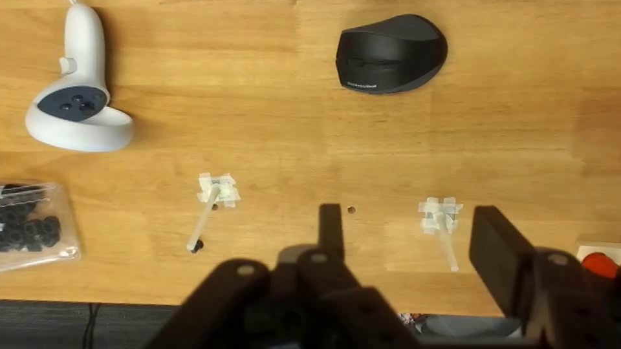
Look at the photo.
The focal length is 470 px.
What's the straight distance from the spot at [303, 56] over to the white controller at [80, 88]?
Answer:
Roughly 22.0 centimetres.
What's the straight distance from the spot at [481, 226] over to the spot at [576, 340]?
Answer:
Roughly 7.4 centimetres.
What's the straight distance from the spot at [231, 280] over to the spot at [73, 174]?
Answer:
Roughly 52.2 centimetres.
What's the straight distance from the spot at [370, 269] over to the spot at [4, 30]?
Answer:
Roughly 48.0 centimetres.
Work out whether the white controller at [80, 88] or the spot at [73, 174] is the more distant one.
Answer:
The spot at [73, 174].
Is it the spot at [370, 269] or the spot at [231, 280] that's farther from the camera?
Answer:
The spot at [370, 269].
